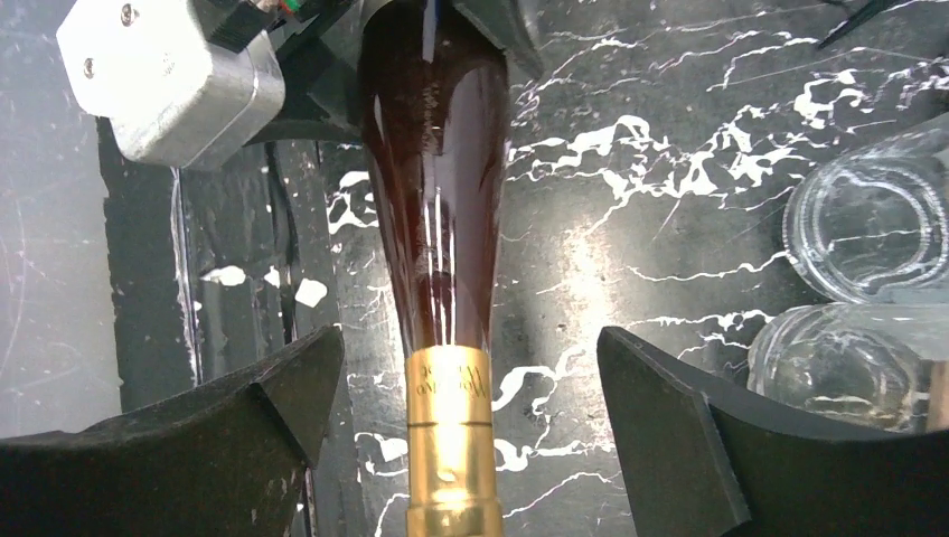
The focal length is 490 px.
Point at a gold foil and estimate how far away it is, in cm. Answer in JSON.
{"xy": [452, 486], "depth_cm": 13.9}
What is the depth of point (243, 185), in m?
0.332
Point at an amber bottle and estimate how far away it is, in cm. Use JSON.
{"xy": [433, 69], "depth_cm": 19.3}
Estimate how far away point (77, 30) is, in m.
0.120
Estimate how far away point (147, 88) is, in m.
0.112
